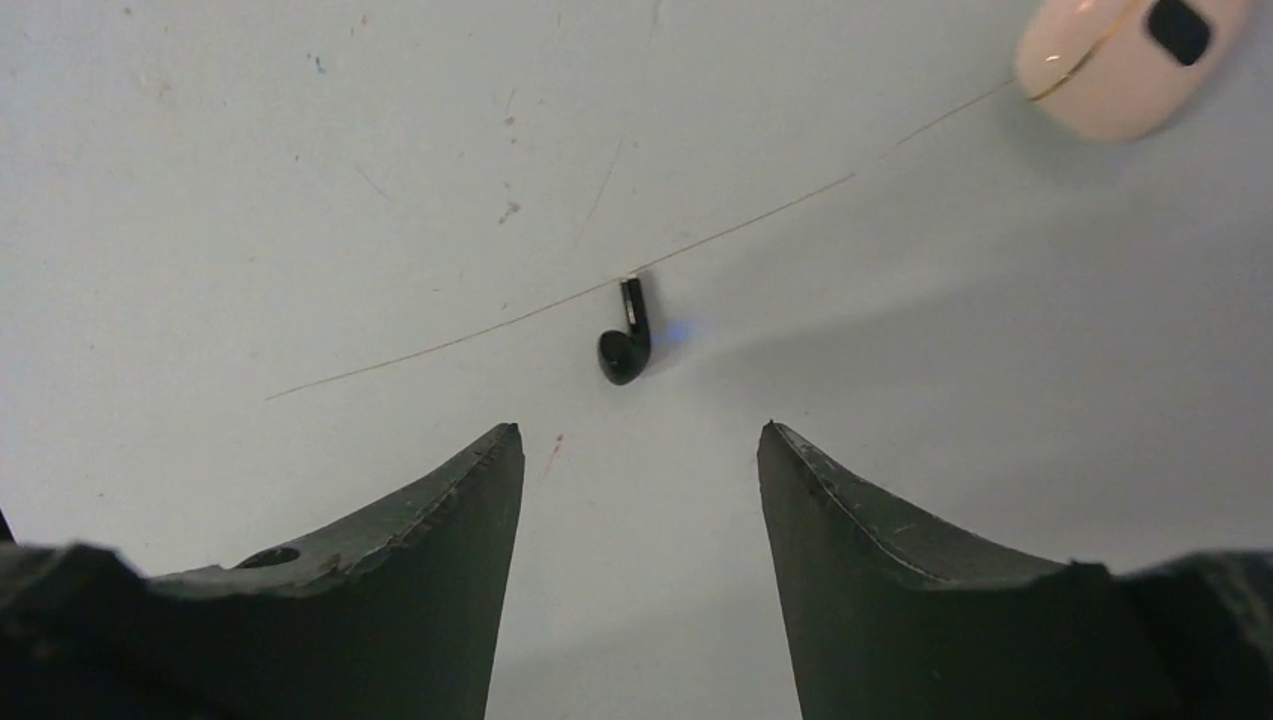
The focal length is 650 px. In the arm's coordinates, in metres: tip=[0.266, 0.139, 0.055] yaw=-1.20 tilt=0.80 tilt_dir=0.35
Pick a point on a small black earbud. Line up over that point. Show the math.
Small black earbud: pixel (620, 345)
Spot straight below the gripper: (637, 406)
Error right in the image ≈ -0.004 m
Error up in the image ≈ 0.019 m
Image right, in the arm's axes = (cos(yaw), sin(yaw)) = (cos(-1.20), sin(-1.20)) = (0.362, -0.932)
Image up, in the arm's axes = (-sin(yaw), cos(yaw)) = (0.932, 0.362)
Move = error right × image right + error up × image up = -0.004 × (0.362, -0.932) + 0.019 × (0.932, 0.362) = (0.016, 0.011) m
New position = tip + move = (0.266, 0.139) + (0.016, 0.011) = (0.282, 0.150) m
Distance to move = √(0.016² + 0.011²) = 0.019 m
Lined up to begin with (within 0.02 m)? 0.019 < 0.02, so yes
